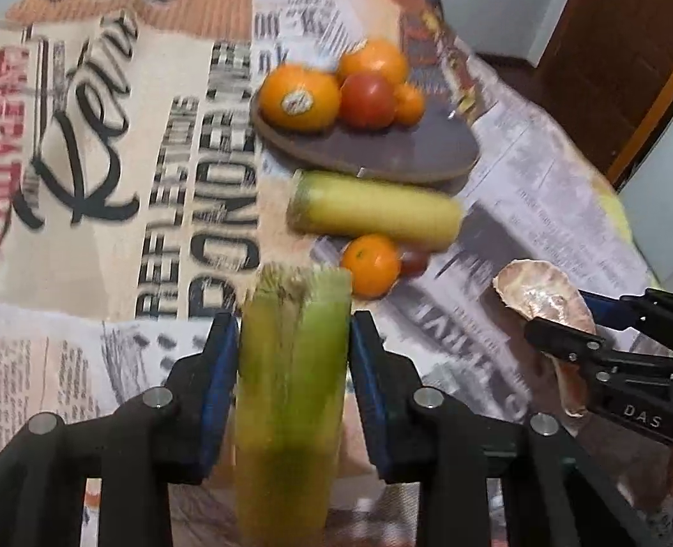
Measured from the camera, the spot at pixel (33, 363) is 14.9 cm away.
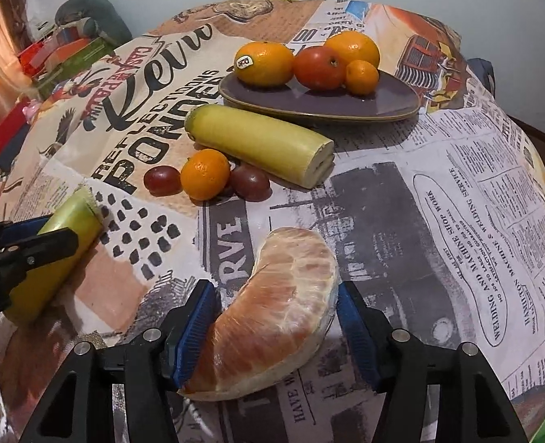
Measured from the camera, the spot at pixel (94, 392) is 4.4 cm away.
